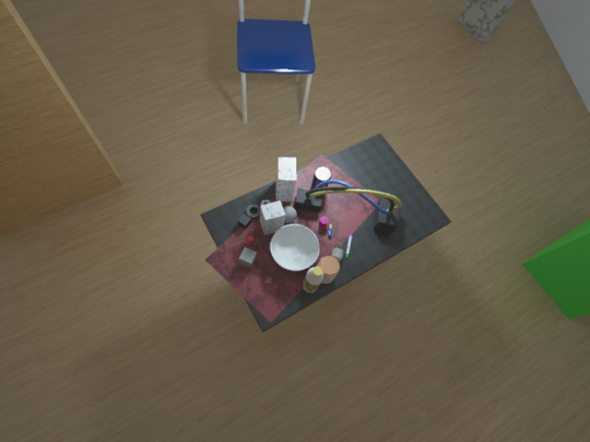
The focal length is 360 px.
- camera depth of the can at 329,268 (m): 1.2
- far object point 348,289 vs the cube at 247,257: point 348,289
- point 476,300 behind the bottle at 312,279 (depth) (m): 0.9
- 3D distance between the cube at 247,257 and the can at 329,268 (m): 0.3
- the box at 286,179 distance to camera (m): 1.3
